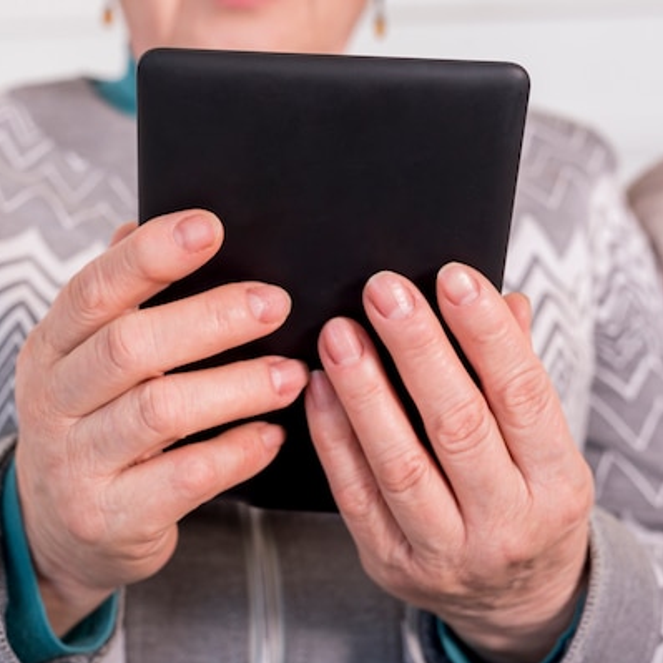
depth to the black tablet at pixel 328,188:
50.9 centimeters
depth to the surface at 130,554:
53.7 centimeters
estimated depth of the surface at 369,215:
51.1 centimeters
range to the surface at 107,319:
50.8 centimeters
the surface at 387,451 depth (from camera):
51.3 centimeters
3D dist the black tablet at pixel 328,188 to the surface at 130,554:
14.1 centimeters
